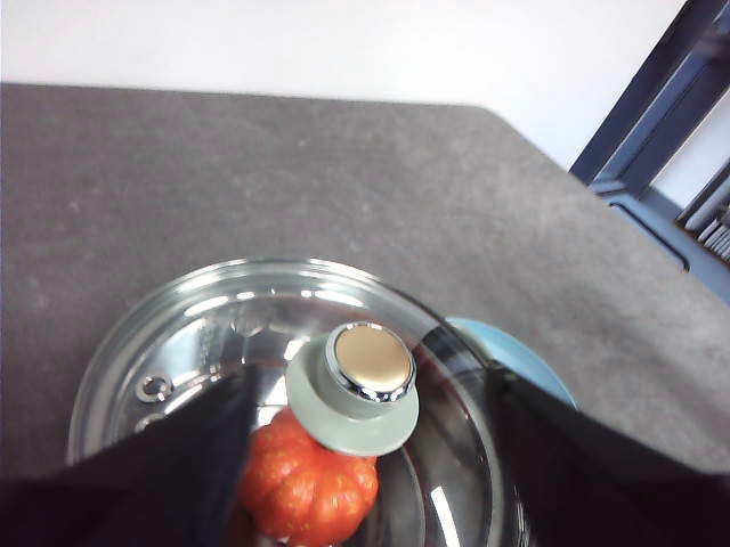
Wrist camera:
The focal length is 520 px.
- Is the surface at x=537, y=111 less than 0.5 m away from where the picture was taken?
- nope
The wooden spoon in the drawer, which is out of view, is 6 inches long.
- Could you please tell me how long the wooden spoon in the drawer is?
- 6 inches
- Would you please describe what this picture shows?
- A clear lid with a pale grey and gold knob sits on a dark grey-brown surface over a red-orange ribbed object, with a blue round item behind it and dark, blurry gripper fingers at the bottom edge.
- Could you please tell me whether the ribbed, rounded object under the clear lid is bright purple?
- It is actually red-orange rather than purple.
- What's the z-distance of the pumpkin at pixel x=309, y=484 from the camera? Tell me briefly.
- About 0.277 m from the camera.
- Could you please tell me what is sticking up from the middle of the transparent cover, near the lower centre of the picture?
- A knob
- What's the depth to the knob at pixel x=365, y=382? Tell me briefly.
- 0.229 m from the camera.
